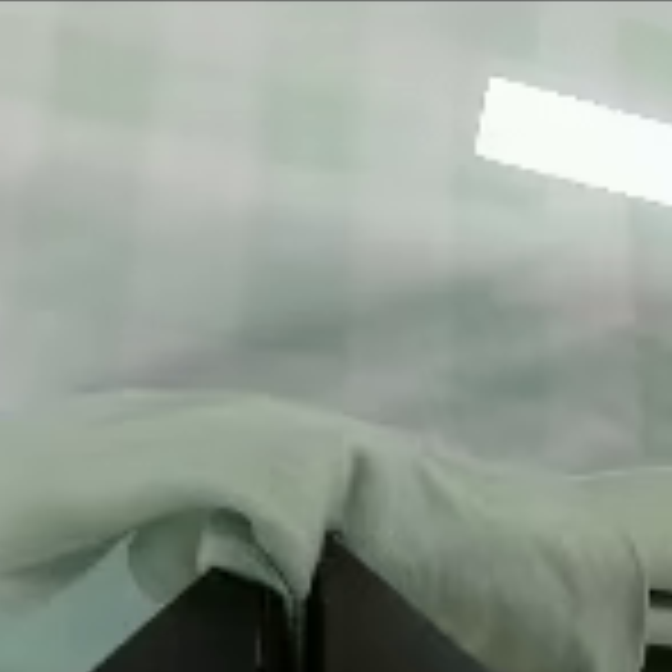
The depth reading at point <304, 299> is 39.2 cm.
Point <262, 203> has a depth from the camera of 40.4 cm.
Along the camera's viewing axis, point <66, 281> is 36.6 cm out.
